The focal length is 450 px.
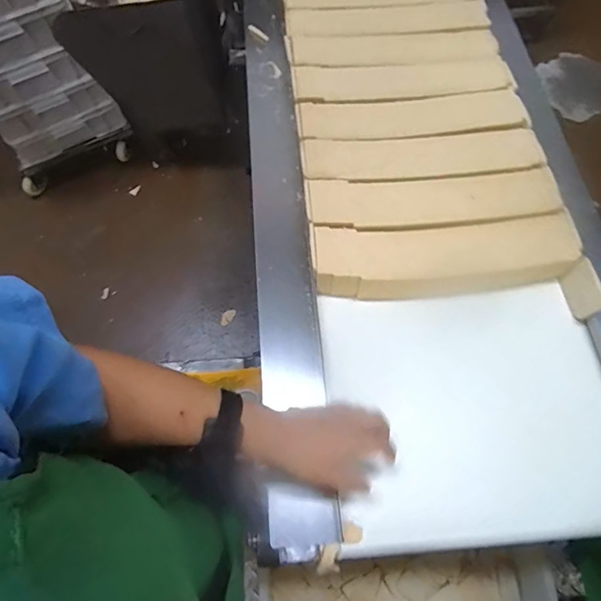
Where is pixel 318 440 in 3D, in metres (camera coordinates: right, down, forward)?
(0.018, 0.139, 0.446)

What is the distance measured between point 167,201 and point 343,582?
4.678ft

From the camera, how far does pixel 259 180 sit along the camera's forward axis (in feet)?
2.329

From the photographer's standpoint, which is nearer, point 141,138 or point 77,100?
point 77,100

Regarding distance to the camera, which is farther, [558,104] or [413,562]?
[558,104]

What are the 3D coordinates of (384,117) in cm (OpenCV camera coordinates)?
(13.5, -29.3, 71.7)

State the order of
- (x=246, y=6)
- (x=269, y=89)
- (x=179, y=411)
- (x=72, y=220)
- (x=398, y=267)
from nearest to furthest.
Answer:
1. (x=179, y=411)
2. (x=398, y=267)
3. (x=269, y=89)
4. (x=246, y=6)
5. (x=72, y=220)

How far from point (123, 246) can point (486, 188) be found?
4.679ft

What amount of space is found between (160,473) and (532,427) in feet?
1.568

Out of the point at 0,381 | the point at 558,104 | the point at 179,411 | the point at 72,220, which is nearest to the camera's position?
the point at 0,381

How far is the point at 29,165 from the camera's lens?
1.641 m

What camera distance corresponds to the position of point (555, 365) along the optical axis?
24.53 inches

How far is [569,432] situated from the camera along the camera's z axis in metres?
0.585

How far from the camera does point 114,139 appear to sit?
168.9cm

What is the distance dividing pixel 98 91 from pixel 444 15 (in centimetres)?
115.9

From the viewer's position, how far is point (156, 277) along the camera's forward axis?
5.564 feet

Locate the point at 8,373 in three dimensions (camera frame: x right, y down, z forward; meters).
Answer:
(-0.146, 0.036, 0.225)

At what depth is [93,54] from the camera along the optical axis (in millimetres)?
1355

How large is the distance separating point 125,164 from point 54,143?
0.864ft

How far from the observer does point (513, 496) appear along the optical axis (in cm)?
56.8

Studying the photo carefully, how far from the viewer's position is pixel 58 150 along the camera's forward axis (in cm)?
163.8

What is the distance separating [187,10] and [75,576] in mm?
1497

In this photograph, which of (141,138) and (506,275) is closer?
(506,275)
